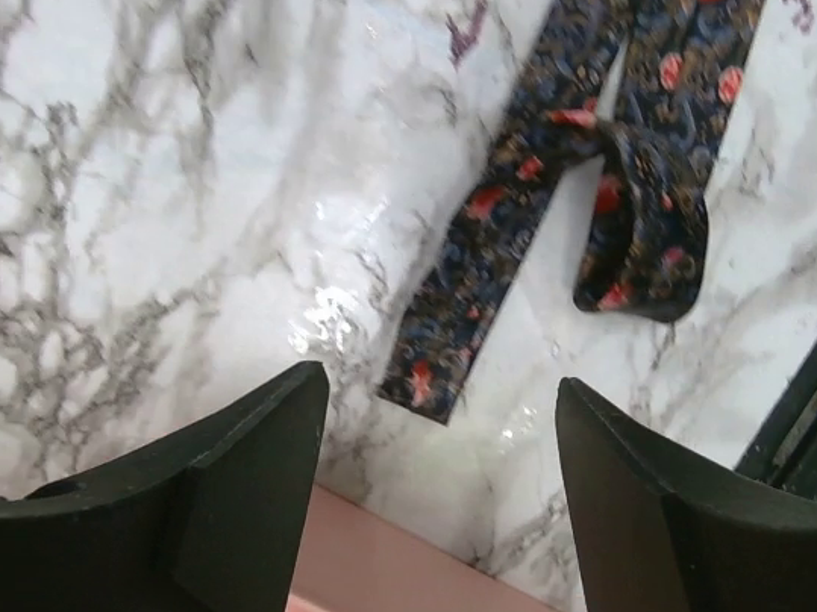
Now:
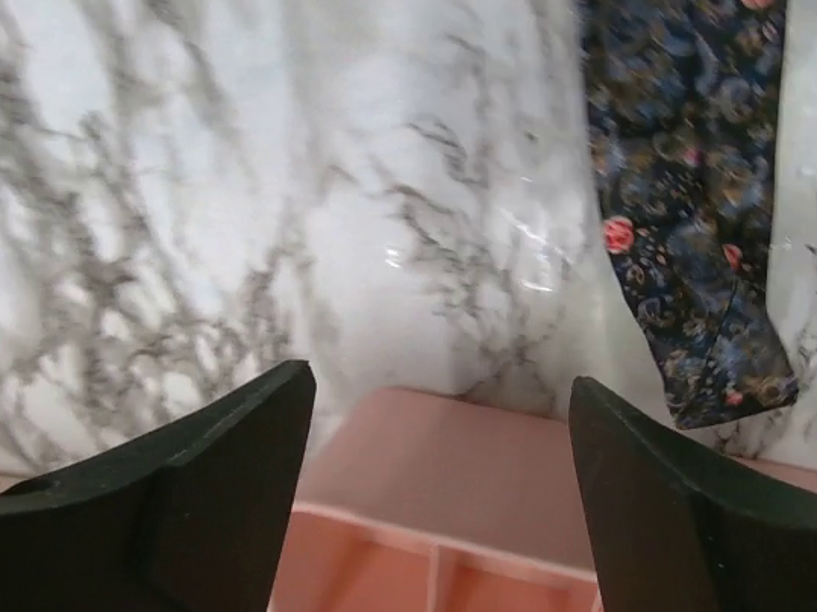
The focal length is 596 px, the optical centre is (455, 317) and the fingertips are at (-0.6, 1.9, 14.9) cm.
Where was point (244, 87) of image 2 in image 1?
[235, 162]
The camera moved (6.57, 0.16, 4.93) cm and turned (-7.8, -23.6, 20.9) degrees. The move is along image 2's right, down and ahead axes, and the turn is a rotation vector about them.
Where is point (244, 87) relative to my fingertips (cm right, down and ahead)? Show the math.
Match in image 1: (235, 162)
Lens distortion: small
Corrected for the turn = (235, 162) rotated by (7.8, 23.6, -20.9) degrees = (429, 132)
Disparity in x = 429 - 244 = 185 px
Pixels from centre = 429 - 455 = -26 px
Depth = (focal length × move right - pixels from centre × move ahead) / disparity = (596 × 6.57 - (-26) × 4.93) / 185 = (3915.72 - (-128.18)) / 185 = 4043.9 / 185 = 21.9 cm
Right of the camera ≈ -7.8 cm
Down from the camera ≈ -8.6 cm
Offset = (right, down, depth) - fingertips = (-7.8, -8.6, 21.9) - (-0.6, 1.9, 14.9) = (-7.2, -10.5, 7.0) cm
Is that point where the fingertips would close? no
